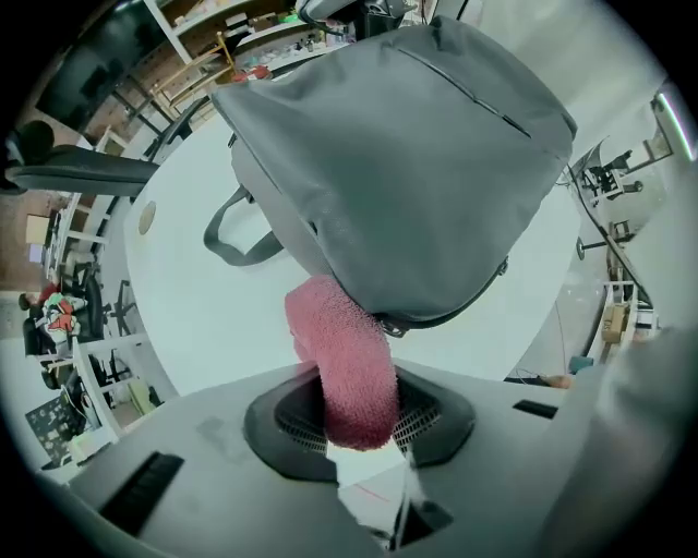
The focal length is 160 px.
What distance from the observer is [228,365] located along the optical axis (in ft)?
0.535

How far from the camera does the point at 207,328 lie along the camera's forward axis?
162 millimetres

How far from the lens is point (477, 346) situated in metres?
0.472
